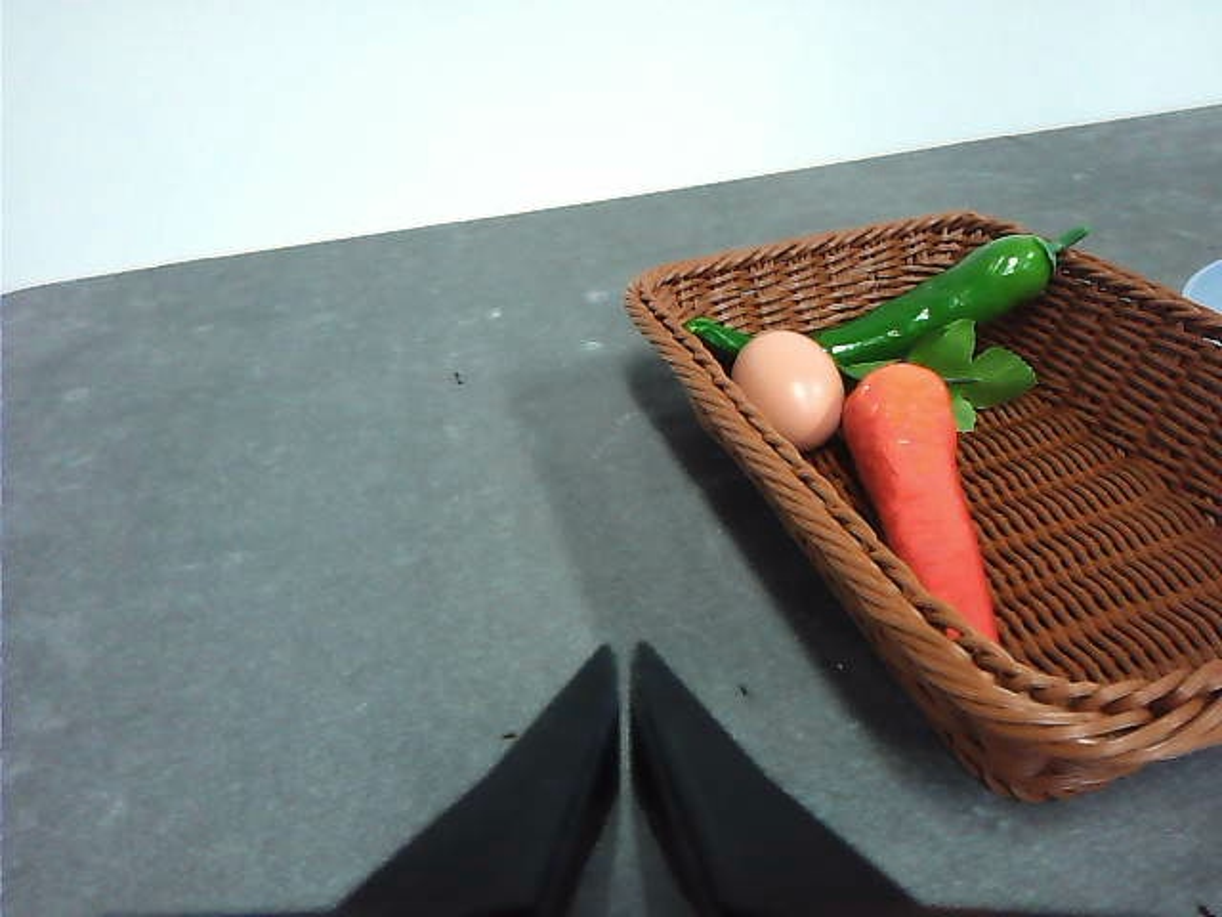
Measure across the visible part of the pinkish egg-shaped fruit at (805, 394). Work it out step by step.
True size ~ 5.3 cm
Edges: (750, 340), (838, 427)
Apparent size = sqrt((838 - 750)**2 + (427 - 340)**2) = 124 px
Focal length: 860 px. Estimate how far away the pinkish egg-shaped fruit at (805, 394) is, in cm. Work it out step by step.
Depth = focal length * true size / apparent size = 860 * 5.3 / 124 = 36.8 cm
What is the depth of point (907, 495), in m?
0.289
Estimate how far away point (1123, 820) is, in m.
0.232
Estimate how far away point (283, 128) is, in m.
0.641
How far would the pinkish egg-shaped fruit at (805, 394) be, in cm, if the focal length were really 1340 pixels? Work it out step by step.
Depth = focal length * true size / apparent size = 1340 * 5.3 / 124 = 57.3 cm
